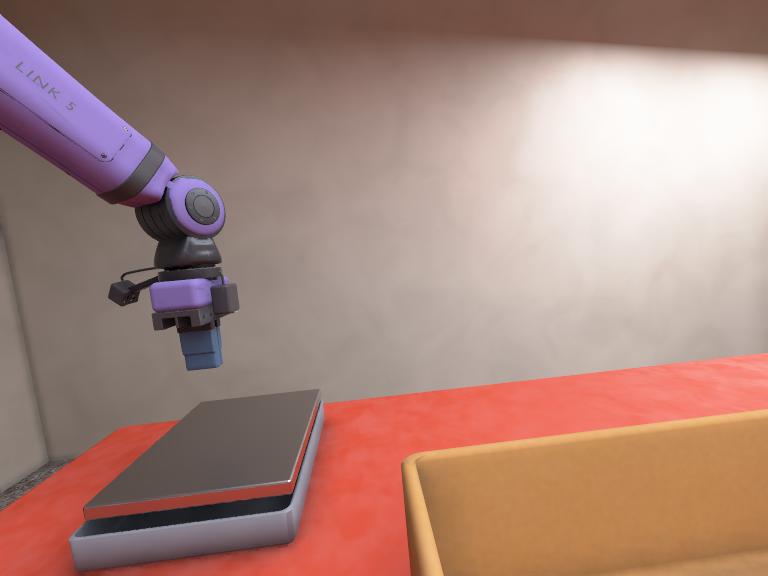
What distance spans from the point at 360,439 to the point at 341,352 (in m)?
1.430

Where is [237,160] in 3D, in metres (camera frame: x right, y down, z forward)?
(-0.787, -0.685, 1.740)

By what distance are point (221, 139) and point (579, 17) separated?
206.6 centimetres

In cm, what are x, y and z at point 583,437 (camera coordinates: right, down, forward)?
(14.2, 10.6, 23.0)

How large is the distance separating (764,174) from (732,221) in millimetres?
329

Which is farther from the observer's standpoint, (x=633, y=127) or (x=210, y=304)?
(x=633, y=127)

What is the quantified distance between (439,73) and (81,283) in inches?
88.49

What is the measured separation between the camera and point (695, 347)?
2.013 meters

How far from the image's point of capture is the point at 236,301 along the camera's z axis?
421mm

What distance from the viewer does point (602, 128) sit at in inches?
72.83

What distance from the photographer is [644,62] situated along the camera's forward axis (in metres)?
1.831

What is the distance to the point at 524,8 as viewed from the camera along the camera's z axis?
176.2cm

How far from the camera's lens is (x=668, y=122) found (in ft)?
6.139

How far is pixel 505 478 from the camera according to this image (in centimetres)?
22.7

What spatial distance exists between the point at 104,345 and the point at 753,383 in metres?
2.489

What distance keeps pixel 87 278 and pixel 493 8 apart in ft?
8.640

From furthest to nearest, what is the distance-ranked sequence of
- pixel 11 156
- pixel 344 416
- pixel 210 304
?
pixel 11 156
pixel 344 416
pixel 210 304

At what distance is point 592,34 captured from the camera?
1.798 metres

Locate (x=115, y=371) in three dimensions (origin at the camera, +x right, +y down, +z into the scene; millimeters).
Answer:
(-1493, 464, 1802)

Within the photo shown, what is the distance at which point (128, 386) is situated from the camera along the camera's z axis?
181.4 cm

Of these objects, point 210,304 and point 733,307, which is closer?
point 210,304

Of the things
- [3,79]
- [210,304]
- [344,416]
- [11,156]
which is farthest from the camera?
[11,156]
